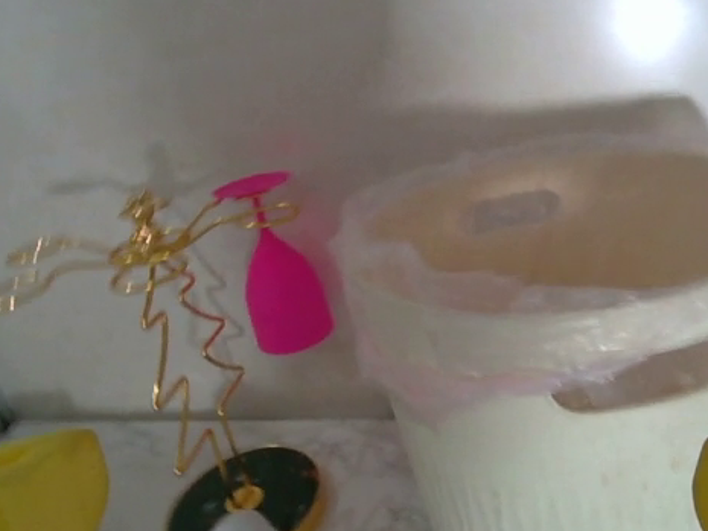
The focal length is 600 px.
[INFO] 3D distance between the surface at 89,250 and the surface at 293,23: 15 inches
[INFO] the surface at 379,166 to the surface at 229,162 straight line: 6 inches
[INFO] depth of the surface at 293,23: 22 inches
